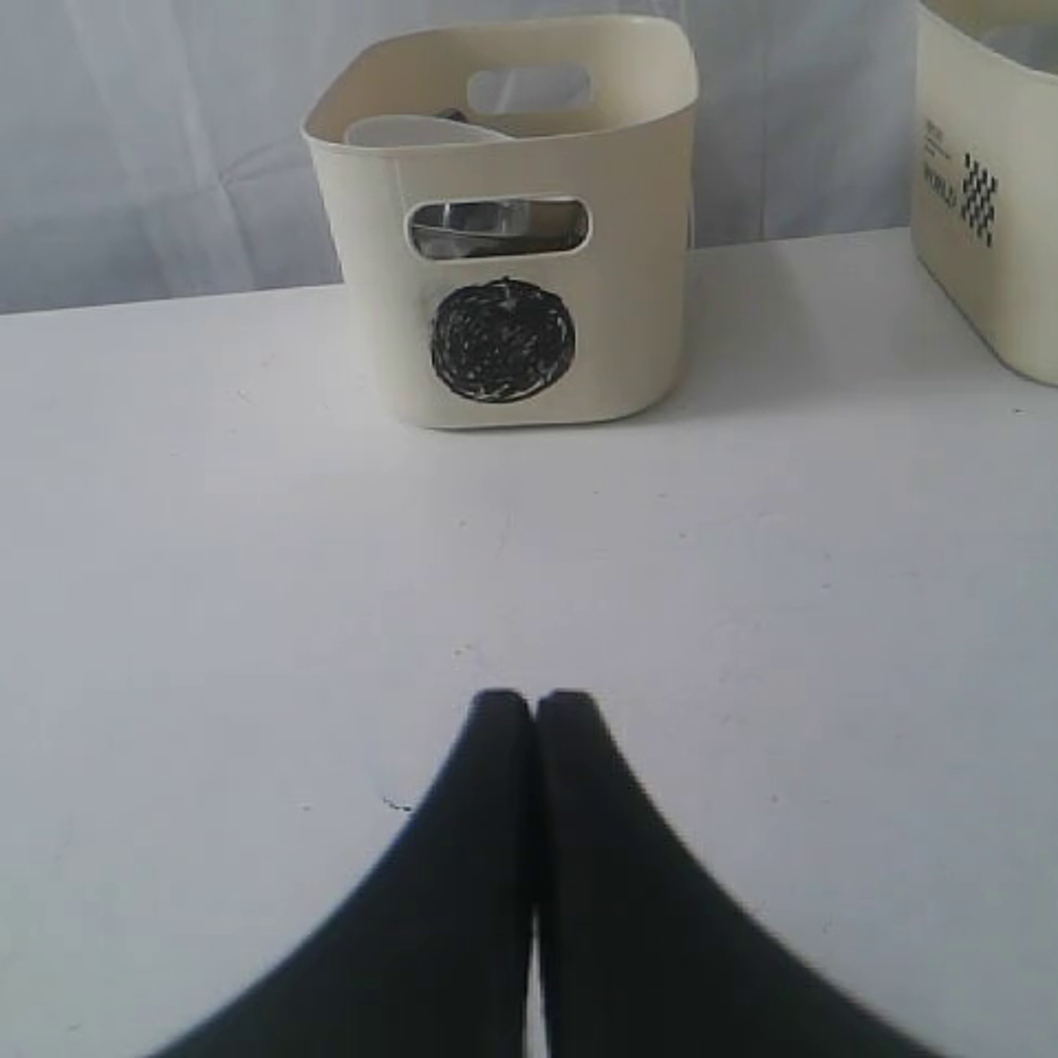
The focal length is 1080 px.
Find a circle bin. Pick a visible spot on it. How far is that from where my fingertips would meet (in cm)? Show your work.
Where the fingertips would meet: pixel (533, 769), depth ≈ 12.0 cm
Circle bin: pixel (554, 336), depth ≈ 49.3 cm
Forward = object depth − fingertip depth = 49.3 − 12.0 = 37.3 cm
Right of the fingertips ≈ 1.5 cm
Down from the fingertips ≈ -9.7 cm
Distance = √(forward² + right² + down²) = √(37.3² + 1.5² + (-9.7)²) = 38.6 cm
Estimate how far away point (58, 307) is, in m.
0.80
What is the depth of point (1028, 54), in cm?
64.0
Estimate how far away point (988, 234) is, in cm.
52.5
